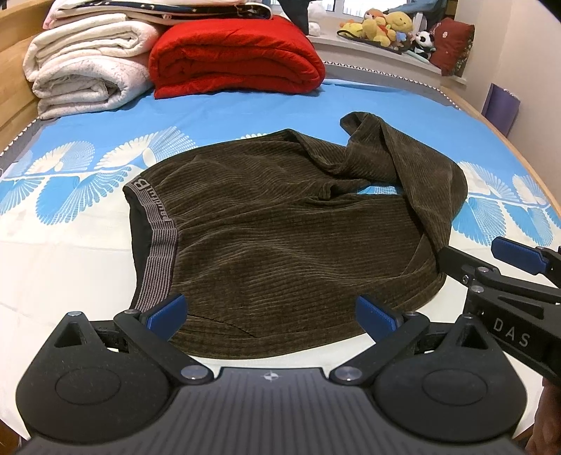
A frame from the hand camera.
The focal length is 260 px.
distance from camera to the surface at (432, 299): 34.5 cm.
the pants at (288, 238) depth: 41.5 cm.
the surface at (132, 329) depth (from camera): 7.9 cm.
the surface at (140, 306) camera distance: 32.0 cm.
Distance (the surface at (323, 49), the pants at (288, 238)): 115.2 cm.
depth reading for the surface at (329, 292): 34.1 cm.
farther from camera (the surface at (323, 49) vs the surface at (474, 334)): The surface at (323, 49).
